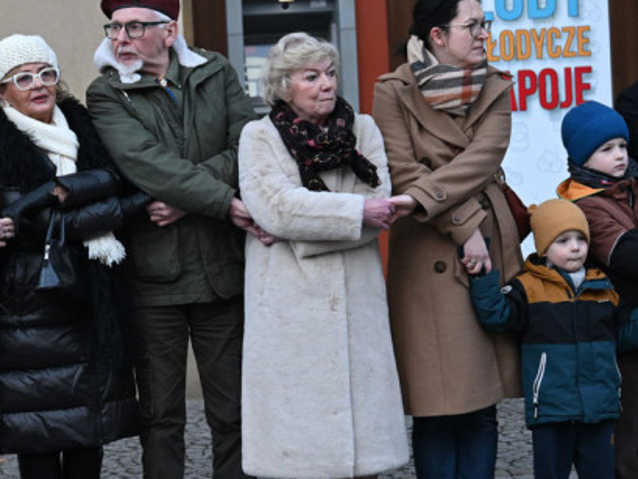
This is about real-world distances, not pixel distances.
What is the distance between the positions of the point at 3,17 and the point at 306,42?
343 centimetres

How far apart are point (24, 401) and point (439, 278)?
1.48 metres

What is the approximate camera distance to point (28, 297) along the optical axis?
6.16m

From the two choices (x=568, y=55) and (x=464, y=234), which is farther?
(x=568, y=55)

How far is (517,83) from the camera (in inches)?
401

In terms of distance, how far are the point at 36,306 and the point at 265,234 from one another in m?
0.80

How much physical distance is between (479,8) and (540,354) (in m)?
1.19

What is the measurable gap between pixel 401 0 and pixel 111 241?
13.8ft

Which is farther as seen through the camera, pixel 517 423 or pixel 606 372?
pixel 517 423

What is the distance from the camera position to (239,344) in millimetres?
6565

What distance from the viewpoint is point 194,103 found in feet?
21.4

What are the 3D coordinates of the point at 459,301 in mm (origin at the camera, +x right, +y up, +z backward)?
(480, -213, -6475)

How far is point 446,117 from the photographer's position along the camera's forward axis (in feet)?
21.3

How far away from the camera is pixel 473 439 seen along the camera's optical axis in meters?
6.56

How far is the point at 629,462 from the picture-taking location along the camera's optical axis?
21.9ft

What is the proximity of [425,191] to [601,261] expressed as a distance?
2.31 feet

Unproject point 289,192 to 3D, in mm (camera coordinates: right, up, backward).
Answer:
(-97, 153, -6138)

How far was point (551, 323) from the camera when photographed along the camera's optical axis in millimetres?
6407

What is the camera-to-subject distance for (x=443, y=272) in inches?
255

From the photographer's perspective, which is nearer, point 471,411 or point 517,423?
point 471,411

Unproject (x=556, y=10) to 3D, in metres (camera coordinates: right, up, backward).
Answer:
(1.28, 1.24, -10.20)
